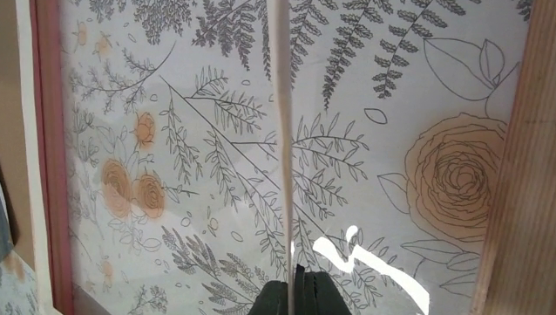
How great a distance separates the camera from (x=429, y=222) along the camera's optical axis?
120mm

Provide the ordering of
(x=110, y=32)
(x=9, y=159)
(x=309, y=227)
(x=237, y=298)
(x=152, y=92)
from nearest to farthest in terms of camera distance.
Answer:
1. (x=309, y=227)
2. (x=237, y=298)
3. (x=152, y=92)
4. (x=110, y=32)
5. (x=9, y=159)

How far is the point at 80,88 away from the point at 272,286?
24.1 cm

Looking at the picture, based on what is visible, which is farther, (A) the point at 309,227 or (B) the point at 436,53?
(A) the point at 309,227

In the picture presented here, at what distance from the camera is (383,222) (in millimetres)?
130

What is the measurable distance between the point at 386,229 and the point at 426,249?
1.5 centimetres

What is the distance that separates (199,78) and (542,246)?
153mm

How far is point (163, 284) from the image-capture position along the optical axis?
8.86 inches

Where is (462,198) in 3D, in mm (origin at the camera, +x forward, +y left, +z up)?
(113, -56, -13)

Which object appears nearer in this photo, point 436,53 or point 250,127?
point 436,53

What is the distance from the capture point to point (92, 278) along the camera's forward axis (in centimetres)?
28.8

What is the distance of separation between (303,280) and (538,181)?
59 mm

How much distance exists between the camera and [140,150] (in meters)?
0.224

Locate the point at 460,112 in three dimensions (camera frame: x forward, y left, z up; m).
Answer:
(0.111, -0.054, 0.013)

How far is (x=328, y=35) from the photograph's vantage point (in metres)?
0.136

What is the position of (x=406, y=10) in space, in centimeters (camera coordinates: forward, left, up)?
(11.8, -4.0, 4.6)

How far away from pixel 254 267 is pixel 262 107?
0.073 meters

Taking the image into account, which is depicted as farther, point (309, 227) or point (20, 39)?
point (20, 39)

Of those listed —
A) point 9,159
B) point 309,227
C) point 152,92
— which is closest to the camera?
point 309,227

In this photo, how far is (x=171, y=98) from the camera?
0.655 feet

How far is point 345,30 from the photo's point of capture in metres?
0.132

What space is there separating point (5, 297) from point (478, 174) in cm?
55.2

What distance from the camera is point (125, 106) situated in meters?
0.230
